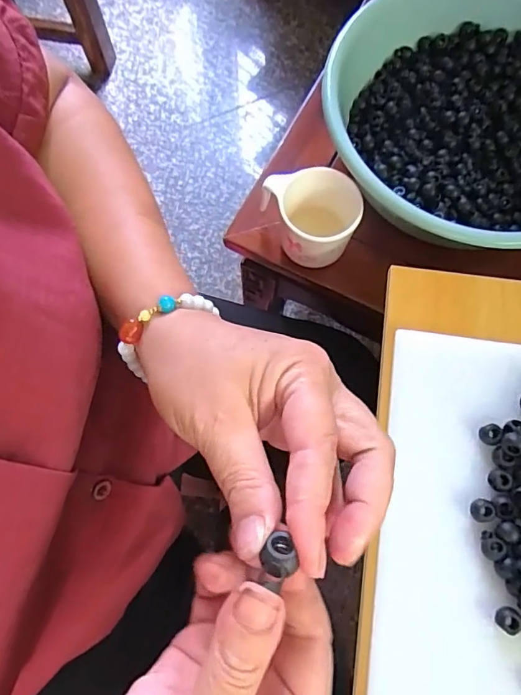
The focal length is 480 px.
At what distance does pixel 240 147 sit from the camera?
111.4 cm

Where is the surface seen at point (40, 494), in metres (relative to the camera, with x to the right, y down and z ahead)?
(-0.101, 0.068, 0.220)

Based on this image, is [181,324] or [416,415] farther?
[416,415]

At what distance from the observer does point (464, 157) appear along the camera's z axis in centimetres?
50.4

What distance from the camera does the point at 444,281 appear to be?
1.336 feet

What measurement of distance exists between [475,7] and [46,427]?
63.6 cm

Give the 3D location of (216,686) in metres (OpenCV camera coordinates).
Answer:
(-0.015, 0.113, 0.160)

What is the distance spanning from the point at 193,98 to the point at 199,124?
3.44 inches

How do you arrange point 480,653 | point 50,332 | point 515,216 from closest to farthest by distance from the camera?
point 50,332 < point 480,653 < point 515,216

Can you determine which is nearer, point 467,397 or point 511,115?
point 467,397

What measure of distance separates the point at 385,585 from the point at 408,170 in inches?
15.33

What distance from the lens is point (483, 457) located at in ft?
1.143

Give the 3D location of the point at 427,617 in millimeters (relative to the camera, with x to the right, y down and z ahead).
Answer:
(117, 190, 336)

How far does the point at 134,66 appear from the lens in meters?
1.257

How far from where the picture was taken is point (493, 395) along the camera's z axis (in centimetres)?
36.0

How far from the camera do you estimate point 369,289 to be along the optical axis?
0.504m

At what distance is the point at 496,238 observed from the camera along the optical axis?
41.9 cm

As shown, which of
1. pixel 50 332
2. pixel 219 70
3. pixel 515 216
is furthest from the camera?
pixel 219 70

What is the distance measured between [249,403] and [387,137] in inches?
16.97

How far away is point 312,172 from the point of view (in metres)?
0.472

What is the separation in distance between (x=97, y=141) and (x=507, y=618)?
16.02 inches

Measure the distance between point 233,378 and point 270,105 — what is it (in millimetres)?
1183

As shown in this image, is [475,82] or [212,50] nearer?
[475,82]
